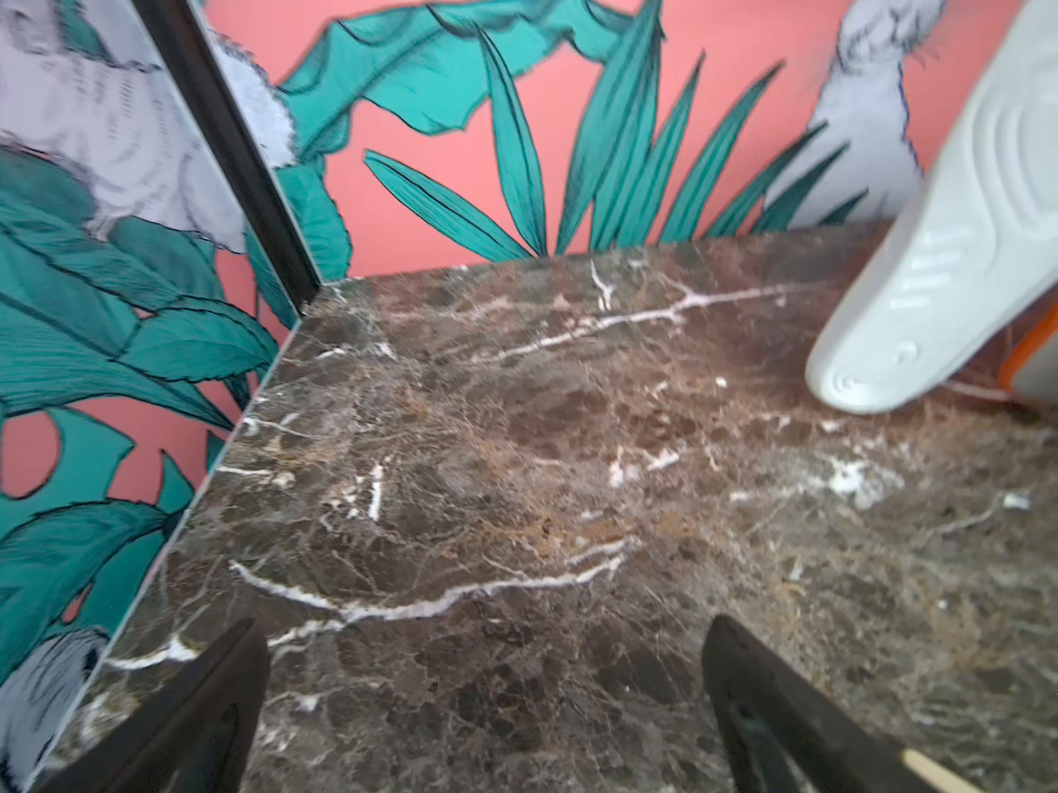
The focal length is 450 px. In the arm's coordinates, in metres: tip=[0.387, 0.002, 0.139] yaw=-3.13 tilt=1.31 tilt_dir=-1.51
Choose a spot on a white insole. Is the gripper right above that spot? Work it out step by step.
White insole: at (985, 207)
Where the gripper would land: (534, 770)
Gap right in the picture ≈ 0.192 m
Gap up in the picture ≈ 0.128 m
Picture right, in the arm's axes = (cos(yaw), sin(yaw)) = (cos(-3.13), sin(-3.13)) = (-1.000, -0.012)
Picture up, in the arm's axes = (-sin(yaw), cos(yaw)) = (0.012, -1.000)
Move = gap right · picture right + gap up · picture up = 0.192 · (-1.000, -0.012) + 0.128 · (0.012, -1.000) = (-0.190, -0.130) m
New position = tip + move = (0.387, 0.002) + (-0.190, -0.130) = (0.197, -0.128) m
Distance to move = √((-0.190)² + (-0.130)²) = 0.230 m
Lined up (within 0.02 m)? 0.230 ≥ 0.02, so no
